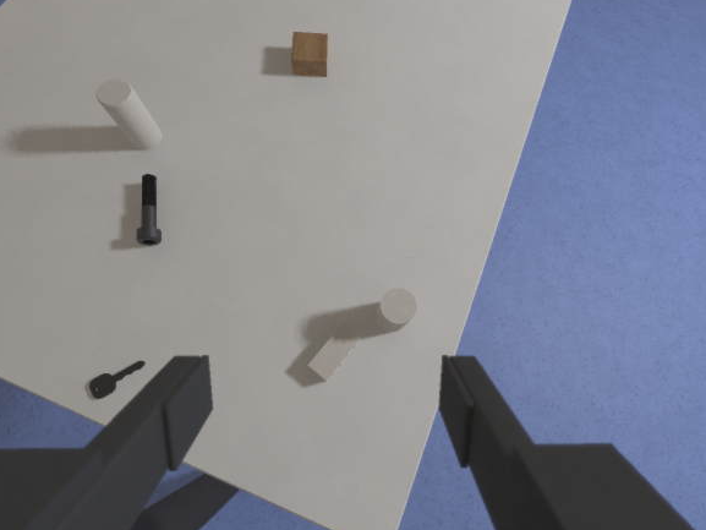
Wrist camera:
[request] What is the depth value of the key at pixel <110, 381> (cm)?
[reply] It's roughly 40 cm from the lens.
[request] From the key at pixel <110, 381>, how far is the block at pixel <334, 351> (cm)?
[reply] 23 cm
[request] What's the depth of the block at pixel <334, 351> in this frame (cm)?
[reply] About 41 cm from the camera.
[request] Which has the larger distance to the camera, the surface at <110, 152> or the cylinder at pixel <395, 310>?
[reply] It's the surface at <110, 152>.
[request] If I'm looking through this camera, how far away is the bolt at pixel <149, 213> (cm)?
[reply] I'd say 45 cm.
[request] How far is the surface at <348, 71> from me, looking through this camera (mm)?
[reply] 552 mm.
